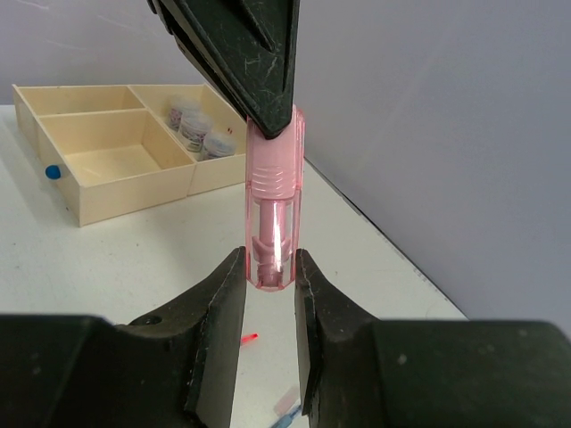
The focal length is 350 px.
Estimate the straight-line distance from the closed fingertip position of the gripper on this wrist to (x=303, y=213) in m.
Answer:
0.515

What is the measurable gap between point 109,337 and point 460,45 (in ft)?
2.200

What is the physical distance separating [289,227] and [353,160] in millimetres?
644

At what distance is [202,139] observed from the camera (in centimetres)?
63.9

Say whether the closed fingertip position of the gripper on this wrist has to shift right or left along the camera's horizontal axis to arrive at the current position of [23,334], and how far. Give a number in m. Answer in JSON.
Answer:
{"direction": "left", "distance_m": 0.019}

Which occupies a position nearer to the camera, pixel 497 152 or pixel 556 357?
pixel 556 357

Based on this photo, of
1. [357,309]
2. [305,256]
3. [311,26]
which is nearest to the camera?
[357,309]

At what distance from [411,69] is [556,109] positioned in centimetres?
23.6

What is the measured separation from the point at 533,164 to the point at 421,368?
2.053ft

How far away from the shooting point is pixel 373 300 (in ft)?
1.870

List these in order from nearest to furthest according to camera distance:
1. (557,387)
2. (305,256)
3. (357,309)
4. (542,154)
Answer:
(557,387), (357,309), (305,256), (542,154)

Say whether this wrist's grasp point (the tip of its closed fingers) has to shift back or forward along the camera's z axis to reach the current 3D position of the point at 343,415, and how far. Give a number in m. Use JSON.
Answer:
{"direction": "back", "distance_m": 0.096}

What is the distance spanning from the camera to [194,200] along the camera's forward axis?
574 millimetres

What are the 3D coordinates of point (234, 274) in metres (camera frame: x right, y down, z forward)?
(-0.017, 0.018, 0.113)

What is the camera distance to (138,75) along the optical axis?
2.337 ft

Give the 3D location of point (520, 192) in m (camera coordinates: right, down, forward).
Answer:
(0.374, -0.043, 0.551)

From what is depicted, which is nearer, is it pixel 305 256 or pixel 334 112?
pixel 305 256

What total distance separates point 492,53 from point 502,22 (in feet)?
0.138

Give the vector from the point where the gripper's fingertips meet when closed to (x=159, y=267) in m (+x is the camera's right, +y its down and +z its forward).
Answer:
(-0.160, 0.047, 0.309)

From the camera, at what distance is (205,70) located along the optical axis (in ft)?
0.543

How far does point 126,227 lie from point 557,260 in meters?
0.647

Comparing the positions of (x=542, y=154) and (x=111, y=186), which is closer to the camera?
(x=111, y=186)

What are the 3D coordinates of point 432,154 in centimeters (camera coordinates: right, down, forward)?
(26.8, -11.8, 63.7)

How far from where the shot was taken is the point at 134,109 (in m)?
0.561

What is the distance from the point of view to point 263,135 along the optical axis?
147mm

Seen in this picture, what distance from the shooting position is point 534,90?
50.6cm

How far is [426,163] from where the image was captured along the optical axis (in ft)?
2.127
